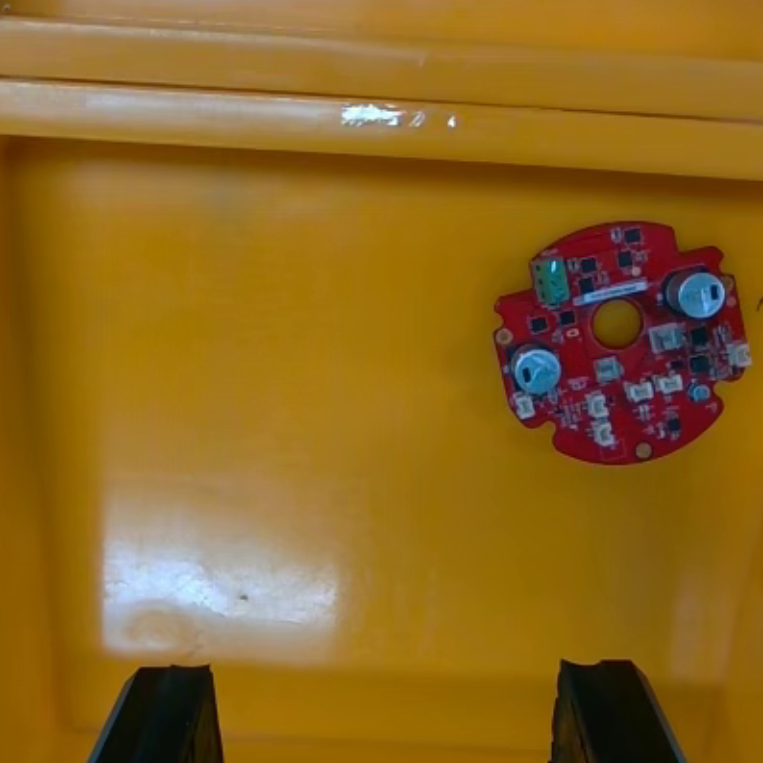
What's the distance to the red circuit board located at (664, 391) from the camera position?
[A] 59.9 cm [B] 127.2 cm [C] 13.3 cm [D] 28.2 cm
D
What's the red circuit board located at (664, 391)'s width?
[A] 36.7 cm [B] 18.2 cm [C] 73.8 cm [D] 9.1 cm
D
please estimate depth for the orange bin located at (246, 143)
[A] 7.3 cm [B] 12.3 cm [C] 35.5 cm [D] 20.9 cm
D
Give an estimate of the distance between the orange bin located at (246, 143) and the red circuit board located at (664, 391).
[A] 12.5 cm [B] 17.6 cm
B
